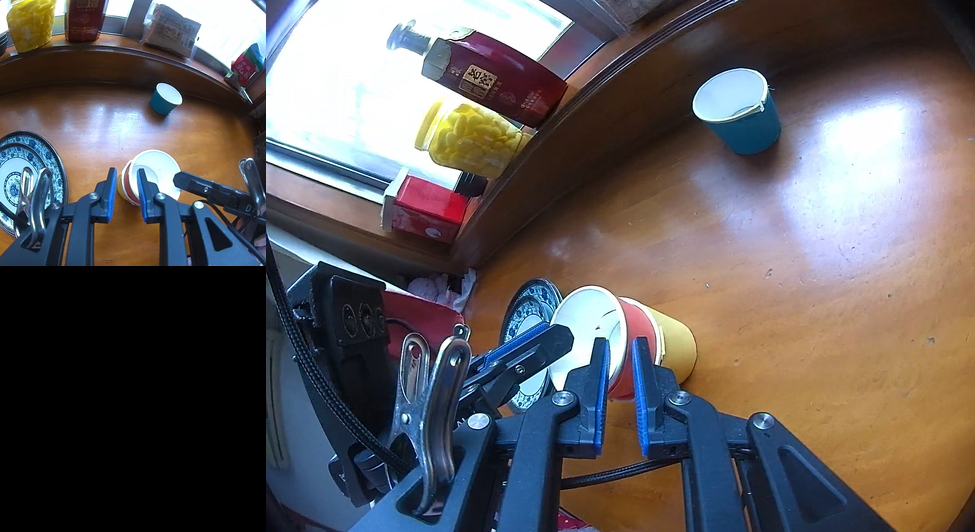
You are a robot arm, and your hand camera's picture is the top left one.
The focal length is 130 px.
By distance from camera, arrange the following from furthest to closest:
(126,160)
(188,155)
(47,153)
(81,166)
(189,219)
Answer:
(188,155), (126,160), (81,166), (47,153), (189,219)

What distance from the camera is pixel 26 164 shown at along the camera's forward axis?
136mm

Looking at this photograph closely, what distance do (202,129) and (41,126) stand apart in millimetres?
381

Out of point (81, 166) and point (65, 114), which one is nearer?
point (81, 166)

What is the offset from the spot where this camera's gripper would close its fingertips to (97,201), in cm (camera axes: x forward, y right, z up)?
(-5.8, -1.6, -0.5)

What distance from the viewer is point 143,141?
0.23 metres

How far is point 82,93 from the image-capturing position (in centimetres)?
24.4

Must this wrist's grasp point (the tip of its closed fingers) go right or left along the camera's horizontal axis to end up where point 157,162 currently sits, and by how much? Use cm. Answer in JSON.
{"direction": "right", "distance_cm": 3.5}

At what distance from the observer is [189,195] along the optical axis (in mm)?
211

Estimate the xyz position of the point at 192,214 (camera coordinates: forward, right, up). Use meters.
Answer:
(0.061, 0.038, -0.050)

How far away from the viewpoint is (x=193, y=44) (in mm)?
244

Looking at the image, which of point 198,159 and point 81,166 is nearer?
point 81,166

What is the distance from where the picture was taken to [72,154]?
0.599ft

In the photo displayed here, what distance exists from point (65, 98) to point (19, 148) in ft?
0.45

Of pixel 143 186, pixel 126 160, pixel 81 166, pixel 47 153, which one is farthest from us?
pixel 126 160

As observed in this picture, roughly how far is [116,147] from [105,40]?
0.741 ft

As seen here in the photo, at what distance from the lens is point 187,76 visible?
0.29 m

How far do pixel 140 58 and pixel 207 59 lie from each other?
0.30 metres

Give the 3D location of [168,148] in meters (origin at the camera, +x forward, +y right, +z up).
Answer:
(0.246, 0.072, -0.030)

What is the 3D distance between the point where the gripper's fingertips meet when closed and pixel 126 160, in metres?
0.08

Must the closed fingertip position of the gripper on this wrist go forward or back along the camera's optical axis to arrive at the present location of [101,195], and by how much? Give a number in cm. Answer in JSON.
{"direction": "back", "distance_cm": 5.1}

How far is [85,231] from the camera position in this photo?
0.04m

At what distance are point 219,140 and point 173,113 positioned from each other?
18.3 cm

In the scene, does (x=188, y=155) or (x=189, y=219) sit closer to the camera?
(x=189, y=219)

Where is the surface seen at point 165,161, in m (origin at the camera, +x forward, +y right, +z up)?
(0.142, 0.038, -0.032)

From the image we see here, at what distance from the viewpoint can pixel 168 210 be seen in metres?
0.06

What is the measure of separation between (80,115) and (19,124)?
5.10 inches
